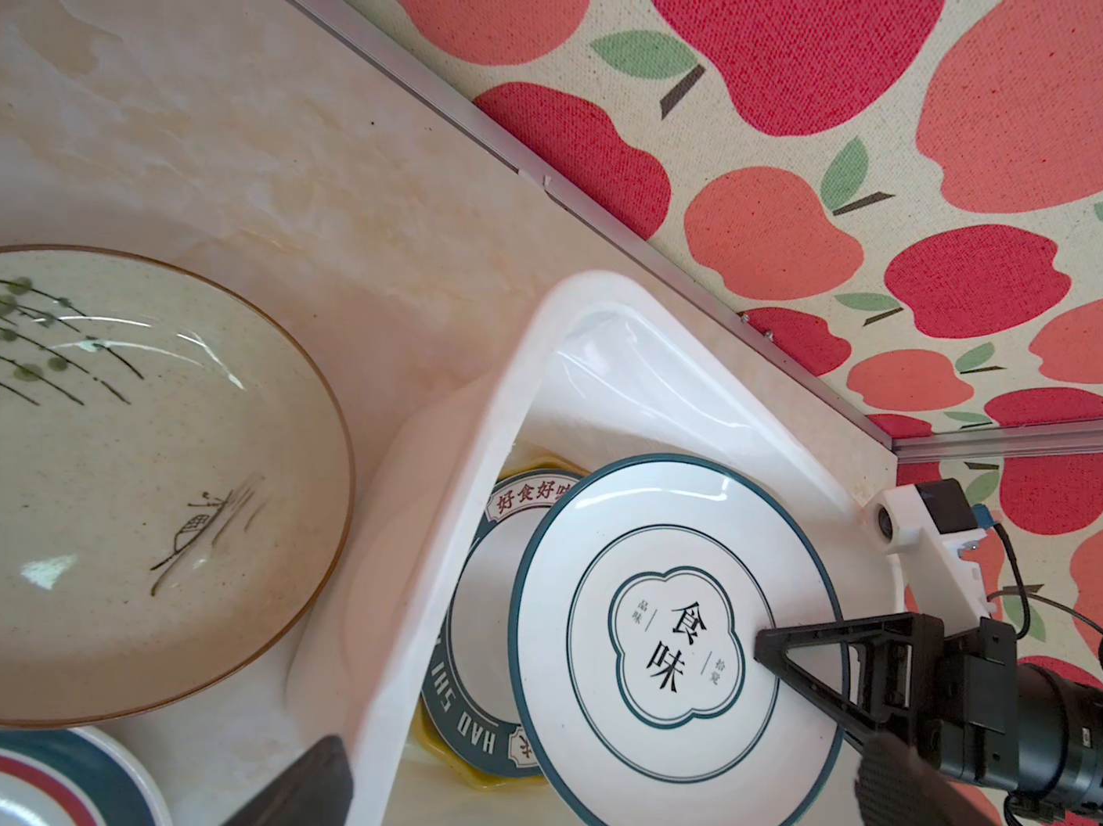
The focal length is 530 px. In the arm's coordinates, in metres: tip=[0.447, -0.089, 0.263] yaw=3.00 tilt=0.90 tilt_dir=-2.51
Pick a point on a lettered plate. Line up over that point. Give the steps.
Lettered plate: pixel (470, 689)
Going straight down, the gripper lands at: (310, 610)
Offset right in the picture: about 0.086 m
Offset up in the picture: about -0.051 m
Picture right, in the arm's axes = (cos(yaw), sin(yaw)) = (cos(3.00), sin(3.00)) = (-0.990, 0.141)
Picture up, in the arm's axes = (-sin(yaw), cos(yaw)) = (-0.141, -0.990)
Move = offset right * picture right + offset up * picture up = 0.086 * (-0.990, 0.141) + (-0.051) * (-0.141, -0.990) = (-0.078, 0.063) m
New position = tip + move = (0.447, -0.089) + (-0.078, 0.063) = (0.369, -0.026) m
Distance to move = sqrt((-0.078)^2 + 0.063^2) = 0.100 m
Lined up before the move (within 0.02 m)? 0.100 >= 0.02, so no
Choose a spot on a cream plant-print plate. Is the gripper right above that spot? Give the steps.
Cream plant-print plate: pixel (109, 454)
Going straight down, the gripper lands at: (310, 610)
Offset right in the picture: about -0.077 m
Offset up in the picture: about 0.068 m
Picture right, in the arm's axes = (cos(yaw), sin(yaw)) = (cos(3.00), sin(3.00)) = (-0.990, 0.141)
Picture up, in the arm's axes = (-sin(yaw), cos(yaw)) = (-0.141, -0.990)
Move = offset right * picture right + offset up * picture up = -0.077 * (-0.990, 0.141) + 0.068 * (-0.141, -0.990) = (0.067, -0.078) m
New position = tip + move = (0.447, -0.089) + (0.067, -0.078) = (0.514, -0.167) m
Distance to move = sqrt(0.067^2 + (-0.078)^2) = 0.103 m
Lined up (within 0.02 m)? 0.103 >= 0.02, so no
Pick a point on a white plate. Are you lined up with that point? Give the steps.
White plate: pixel (689, 757)
Going straight down, the gripper lands at: (310, 610)
Offset right in the picture: about 0.128 m
Offset up in the picture: about -0.061 m
Picture right, in the arm's axes = (cos(yaw), sin(yaw)) = (cos(3.00), sin(3.00)) = (-0.990, 0.141)
Picture up, in the arm's axes = (-sin(yaw), cos(yaw)) = (-0.141, -0.990)
Move = offset right * picture right + offset up * picture up = 0.128 * (-0.990, 0.141) + (-0.061) * (-0.141, -0.990) = (-0.118, 0.078) m
New position = tip + move = (0.447, -0.089) + (-0.118, 0.078) = (0.329, -0.011) m
Distance to move = sqrt((-0.118)^2 + 0.078^2) = 0.141 m
Lined up (within 0.02 m)? 0.141 >= 0.02, so no
